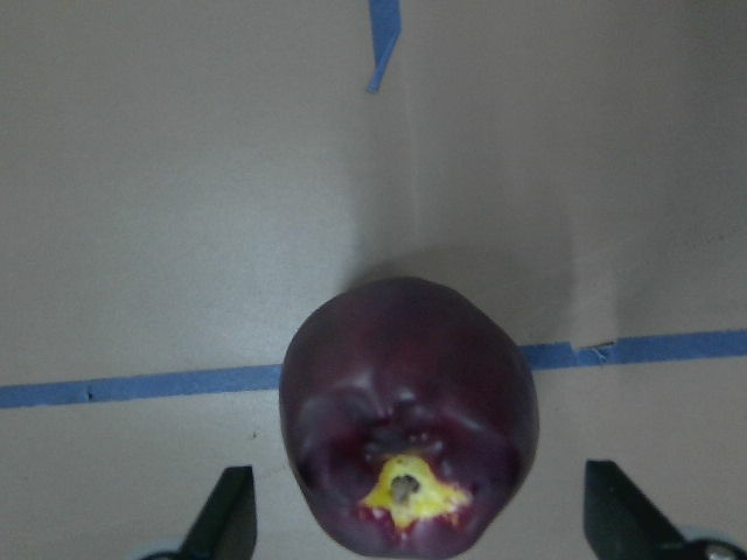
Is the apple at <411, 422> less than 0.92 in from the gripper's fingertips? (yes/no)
no
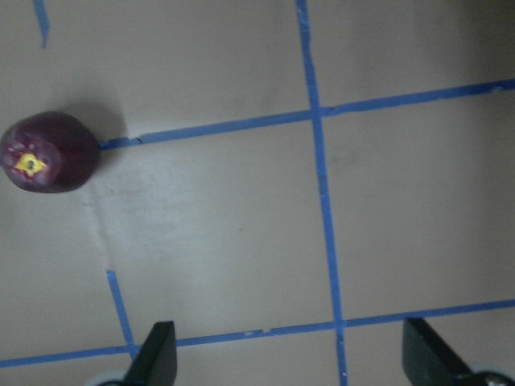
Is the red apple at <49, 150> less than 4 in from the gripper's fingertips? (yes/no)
no
